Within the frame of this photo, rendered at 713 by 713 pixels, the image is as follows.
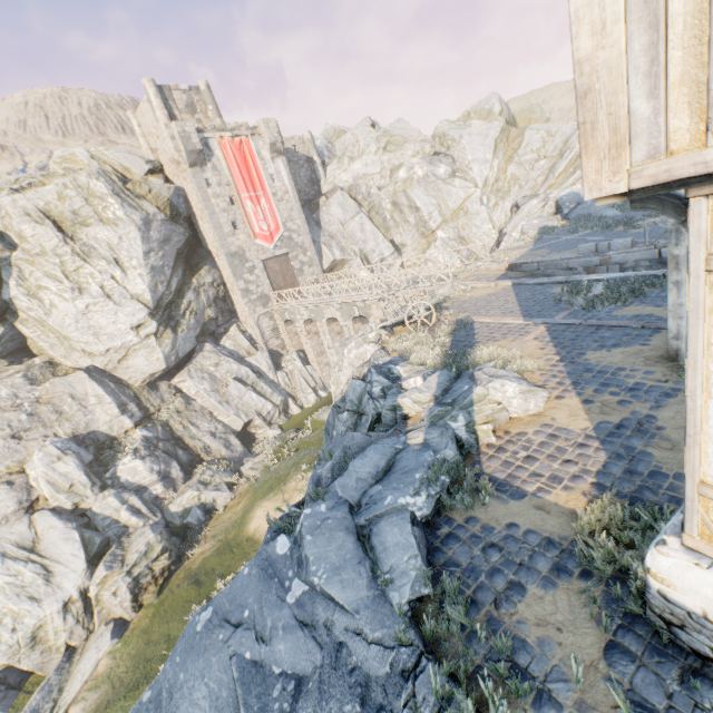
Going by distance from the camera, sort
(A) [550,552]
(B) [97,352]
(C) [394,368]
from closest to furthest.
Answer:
(A) [550,552] < (C) [394,368] < (B) [97,352]

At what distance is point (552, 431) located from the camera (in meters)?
6.37

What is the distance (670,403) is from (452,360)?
428cm

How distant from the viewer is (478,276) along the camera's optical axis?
19.5 metres

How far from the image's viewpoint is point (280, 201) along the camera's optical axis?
3197cm

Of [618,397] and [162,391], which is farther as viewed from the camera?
[162,391]

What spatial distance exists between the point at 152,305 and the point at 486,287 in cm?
2164

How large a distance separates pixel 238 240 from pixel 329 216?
11.4 metres

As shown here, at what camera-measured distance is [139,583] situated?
16.4 metres

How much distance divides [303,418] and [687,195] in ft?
91.6

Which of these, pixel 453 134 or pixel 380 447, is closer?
pixel 380 447

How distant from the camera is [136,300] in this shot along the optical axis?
24.1 metres

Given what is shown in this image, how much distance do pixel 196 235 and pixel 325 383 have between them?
54.8 ft

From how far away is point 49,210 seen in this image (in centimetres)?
2353

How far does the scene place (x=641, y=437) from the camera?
5.64m

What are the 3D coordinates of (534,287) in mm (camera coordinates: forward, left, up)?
(14438, -7196, 2775)

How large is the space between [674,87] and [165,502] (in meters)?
24.8

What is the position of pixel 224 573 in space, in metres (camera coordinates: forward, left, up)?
(16.16, 5.98, -9.82)

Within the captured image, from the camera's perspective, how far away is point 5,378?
22266 millimetres

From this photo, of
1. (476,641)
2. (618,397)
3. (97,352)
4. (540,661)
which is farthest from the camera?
(97,352)

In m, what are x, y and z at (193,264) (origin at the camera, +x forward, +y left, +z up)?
(29.11, 13.33, 7.50)

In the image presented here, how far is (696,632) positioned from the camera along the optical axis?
3.06m
